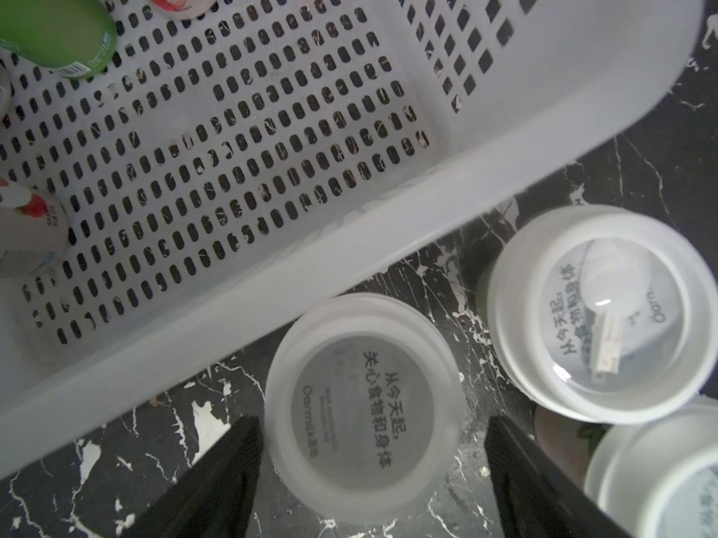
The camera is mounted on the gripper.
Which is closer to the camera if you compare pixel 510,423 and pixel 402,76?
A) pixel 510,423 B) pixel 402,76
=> A)
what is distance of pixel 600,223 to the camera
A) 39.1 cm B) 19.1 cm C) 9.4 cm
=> C)
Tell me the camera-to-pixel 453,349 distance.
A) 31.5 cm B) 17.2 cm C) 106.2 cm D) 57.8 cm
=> B)
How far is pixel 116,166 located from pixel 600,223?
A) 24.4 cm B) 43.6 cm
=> A)
